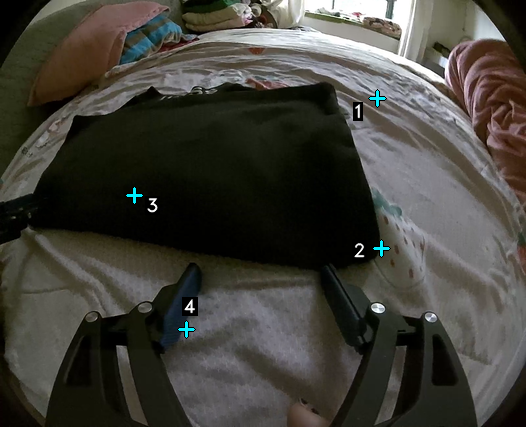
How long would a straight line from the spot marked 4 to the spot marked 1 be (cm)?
36.8 cm
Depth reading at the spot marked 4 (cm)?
8.8 cm
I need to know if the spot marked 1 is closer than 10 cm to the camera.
nope
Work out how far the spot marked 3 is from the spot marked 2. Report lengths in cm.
16.6 cm
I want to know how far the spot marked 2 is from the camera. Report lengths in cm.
10.6 cm
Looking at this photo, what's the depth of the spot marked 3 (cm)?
12.2 cm
